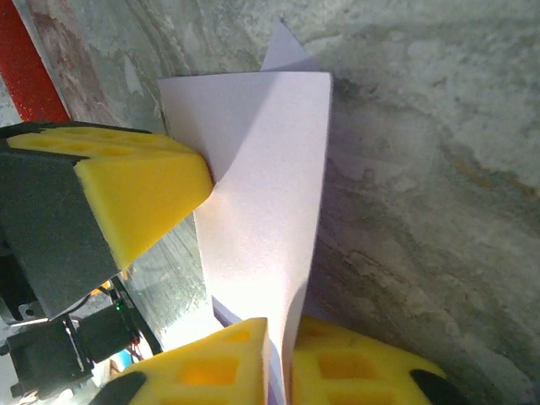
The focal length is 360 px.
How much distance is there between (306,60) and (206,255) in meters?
0.100

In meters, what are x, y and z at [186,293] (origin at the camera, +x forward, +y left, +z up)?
(0.220, 0.051, -0.055)

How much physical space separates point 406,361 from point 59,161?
0.319ft

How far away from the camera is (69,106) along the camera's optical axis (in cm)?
34.5

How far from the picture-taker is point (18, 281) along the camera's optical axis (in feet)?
0.423

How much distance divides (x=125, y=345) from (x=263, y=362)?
48.0cm

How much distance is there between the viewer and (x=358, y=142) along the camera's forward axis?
6.7cm

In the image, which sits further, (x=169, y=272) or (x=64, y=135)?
(x=169, y=272)

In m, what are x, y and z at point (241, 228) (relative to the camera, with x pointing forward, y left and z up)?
(0.117, 0.009, -0.008)

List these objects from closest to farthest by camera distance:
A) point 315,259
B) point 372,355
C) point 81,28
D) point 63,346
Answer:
point 372,355, point 315,259, point 81,28, point 63,346

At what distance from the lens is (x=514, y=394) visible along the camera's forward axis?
0.059 meters

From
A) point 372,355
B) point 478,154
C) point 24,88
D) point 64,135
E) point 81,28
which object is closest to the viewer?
point 478,154

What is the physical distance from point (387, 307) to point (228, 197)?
0.200 ft

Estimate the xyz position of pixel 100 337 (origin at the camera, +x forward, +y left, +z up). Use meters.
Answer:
(0.462, 0.216, -0.171)

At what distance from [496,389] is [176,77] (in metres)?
0.118

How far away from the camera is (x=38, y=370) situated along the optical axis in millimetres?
409

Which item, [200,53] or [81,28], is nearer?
[200,53]

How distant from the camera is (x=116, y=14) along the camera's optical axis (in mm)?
150

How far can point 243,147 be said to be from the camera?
10.0 centimetres

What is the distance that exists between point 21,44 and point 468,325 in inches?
17.19

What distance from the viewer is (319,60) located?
6.8cm

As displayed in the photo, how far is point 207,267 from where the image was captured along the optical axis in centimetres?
15.5

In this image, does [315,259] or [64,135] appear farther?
[64,135]
